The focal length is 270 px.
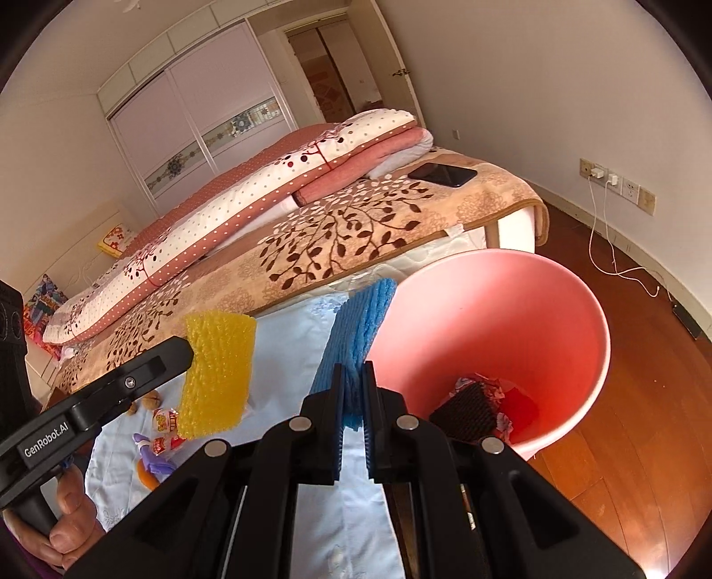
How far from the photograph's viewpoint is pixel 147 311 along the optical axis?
610mm

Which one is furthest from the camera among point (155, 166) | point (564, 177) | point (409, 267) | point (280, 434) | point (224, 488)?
point (155, 166)

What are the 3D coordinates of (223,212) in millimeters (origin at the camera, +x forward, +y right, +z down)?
(604, -324, -224)

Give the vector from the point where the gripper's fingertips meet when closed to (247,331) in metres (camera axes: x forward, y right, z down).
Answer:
(0.017, -0.061, -0.020)

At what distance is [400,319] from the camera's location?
0.945ft

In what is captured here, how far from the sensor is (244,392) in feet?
0.459

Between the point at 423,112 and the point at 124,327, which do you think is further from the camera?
the point at 423,112

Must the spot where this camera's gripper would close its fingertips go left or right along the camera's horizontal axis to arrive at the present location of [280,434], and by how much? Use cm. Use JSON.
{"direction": "left", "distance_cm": 2.3}

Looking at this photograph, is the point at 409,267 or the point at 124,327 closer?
the point at 409,267

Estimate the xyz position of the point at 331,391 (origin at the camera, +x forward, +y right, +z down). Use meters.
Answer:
(0.095, -0.008, 0.032)

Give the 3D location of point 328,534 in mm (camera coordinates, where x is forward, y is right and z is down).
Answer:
(149, -19, 172)

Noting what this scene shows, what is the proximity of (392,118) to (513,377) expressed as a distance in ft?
1.937

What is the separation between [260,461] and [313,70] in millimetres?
3745

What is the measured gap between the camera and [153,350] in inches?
4.30

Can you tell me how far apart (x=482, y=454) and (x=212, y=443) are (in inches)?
3.03

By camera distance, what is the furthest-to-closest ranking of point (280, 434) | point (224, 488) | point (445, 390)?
point (445, 390) → point (280, 434) → point (224, 488)

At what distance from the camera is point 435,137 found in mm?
2148

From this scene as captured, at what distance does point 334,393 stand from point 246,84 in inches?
109.83

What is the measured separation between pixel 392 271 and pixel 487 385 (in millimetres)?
259

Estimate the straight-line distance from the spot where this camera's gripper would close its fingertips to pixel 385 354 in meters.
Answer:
0.140

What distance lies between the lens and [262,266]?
20.15 inches

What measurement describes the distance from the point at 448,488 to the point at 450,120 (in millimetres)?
2401

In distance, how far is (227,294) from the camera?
0.499 meters

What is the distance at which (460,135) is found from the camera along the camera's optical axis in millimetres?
1750

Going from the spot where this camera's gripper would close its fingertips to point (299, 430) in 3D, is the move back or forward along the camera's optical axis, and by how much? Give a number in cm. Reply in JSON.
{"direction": "back", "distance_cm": 5.4}

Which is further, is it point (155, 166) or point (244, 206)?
point (155, 166)

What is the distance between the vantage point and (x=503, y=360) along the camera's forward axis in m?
0.340
